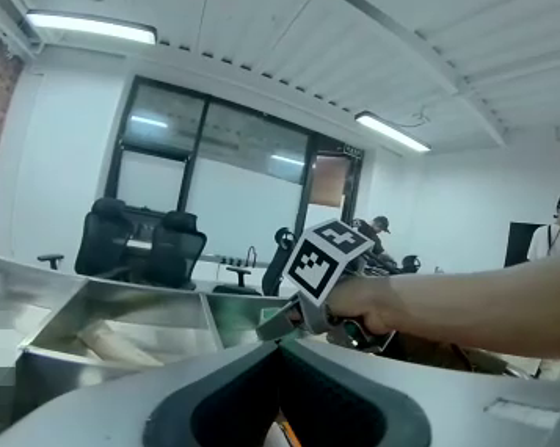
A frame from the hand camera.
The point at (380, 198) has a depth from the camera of 3.52 meters.
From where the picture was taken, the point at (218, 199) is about 2.95 meters away.
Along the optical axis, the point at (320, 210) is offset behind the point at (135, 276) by 1.72 meters.
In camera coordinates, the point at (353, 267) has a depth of 0.29 meters.
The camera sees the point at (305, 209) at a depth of 3.43 meters.
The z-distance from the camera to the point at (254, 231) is 3.18 meters.
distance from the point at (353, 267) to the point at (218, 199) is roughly 2.83 meters
